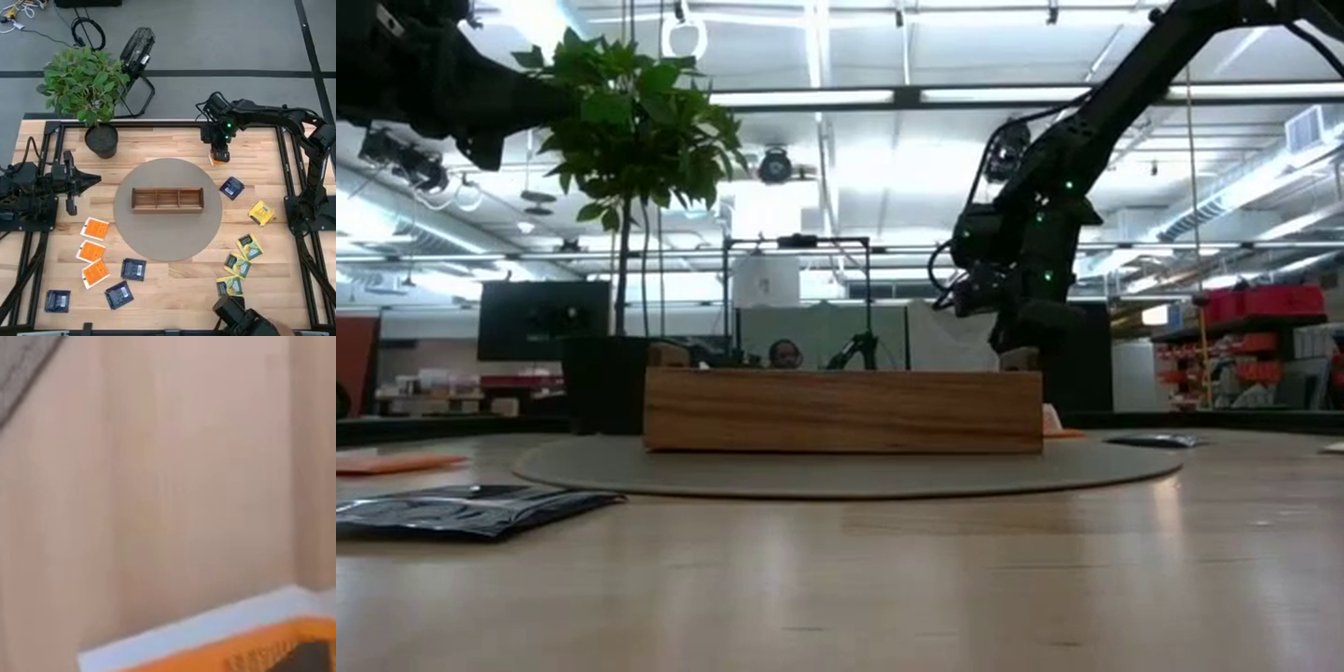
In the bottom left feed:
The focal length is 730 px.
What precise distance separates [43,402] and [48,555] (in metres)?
0.03

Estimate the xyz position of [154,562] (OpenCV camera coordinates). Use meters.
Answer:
(-0.002, 0.011, 0.140)

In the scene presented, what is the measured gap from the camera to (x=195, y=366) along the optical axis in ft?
0.45

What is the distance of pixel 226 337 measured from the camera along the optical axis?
0.14m

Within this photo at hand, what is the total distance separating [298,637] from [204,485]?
0.108ft

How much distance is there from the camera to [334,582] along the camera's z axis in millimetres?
132

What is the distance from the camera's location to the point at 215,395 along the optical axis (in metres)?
0.14

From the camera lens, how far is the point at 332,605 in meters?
0.13

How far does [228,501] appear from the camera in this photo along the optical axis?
136mm

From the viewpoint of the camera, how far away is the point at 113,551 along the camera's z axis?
142 mm

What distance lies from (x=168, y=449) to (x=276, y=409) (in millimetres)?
21

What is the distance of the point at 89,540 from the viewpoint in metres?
0.14

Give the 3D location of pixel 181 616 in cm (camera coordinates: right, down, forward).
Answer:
(0.3, 2.1, 13.9)

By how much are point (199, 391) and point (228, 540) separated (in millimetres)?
27

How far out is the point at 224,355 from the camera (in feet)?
0.44

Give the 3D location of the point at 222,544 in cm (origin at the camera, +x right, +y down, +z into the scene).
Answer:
(1.0, 0.7, 13.7)
